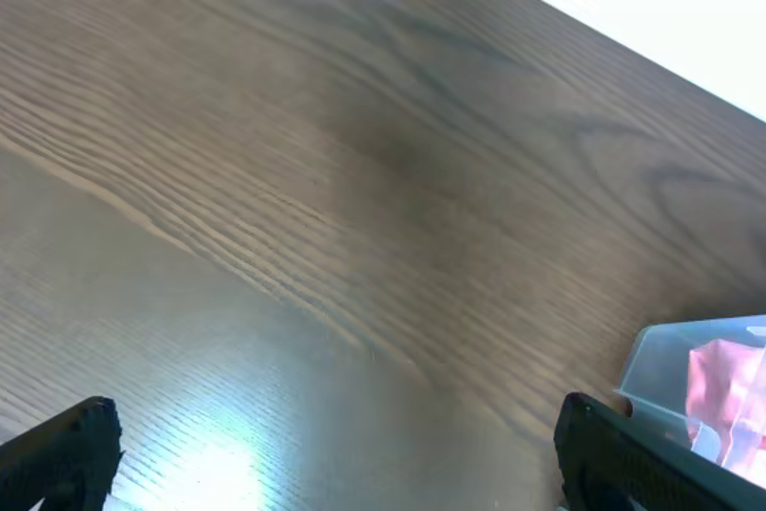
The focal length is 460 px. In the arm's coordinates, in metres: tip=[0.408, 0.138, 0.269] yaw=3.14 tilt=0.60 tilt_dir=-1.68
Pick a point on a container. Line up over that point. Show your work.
Container: pixel (654, 378)
Spot straight below the gripper: (300, 346)
Gap right in the image: about 0.283 m
Gap up in the image: about -0.025 m
Image right, in the arm's axes = (cos(yaw), sin(yaw)) = (cos(3.14), sin(3.14)) = (-1.000, 0.002)
Image up, in the arm's axes = (-sin(yaw), cos(yaw)) = (-0.002, -1.000)
Move = gap right * image right + gap up * image up = 0.283 * (-1.000, 0.002) + (-0.025) * (-0.002, -1.000) = (-0.283, 0.026) m
New position = tip + move = (0.408, 0.138) + (-0.283, 0.026) = (0.125, 0.164) m
Length of the move = sqrt((-0.283)^2 + 0.026^2) = 0.284 m
Lined up already (within 0.02 m)? 0.284 >= 0.02, so no
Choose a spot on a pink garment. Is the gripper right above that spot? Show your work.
Pink garment: pixel (736, 410)
Spot straight below the gripper: (300, 346)
Gap right in the image: about 0.293 m
Gap up in the image: about -0.039 m
Image right, in the arm's axes = (cos(yaw), sin(yaw)) = (cos(3.14), sin(3.14)) = (-1.000, 0.002)
Image up, in the arm's axes = (-sin(yaw), cos(yaw)) = (-0.002, -1.000)
Move = gap right * image right + gap up * image up = 0.293 * (-1.000, 0.002) + (-0.039) * (-0.002, -1.000) = (-0.293, 0.040) m
New position = tip + move = (0.408, 0.138) + (-0.293, 0.040) = (0.115, 0.178) m
Length of the move = sqrt((-0.293)^2 + 0.040^2) = 0.296 m
Lined up (within 0.02 m)? 0.296 >= 0.02, so no
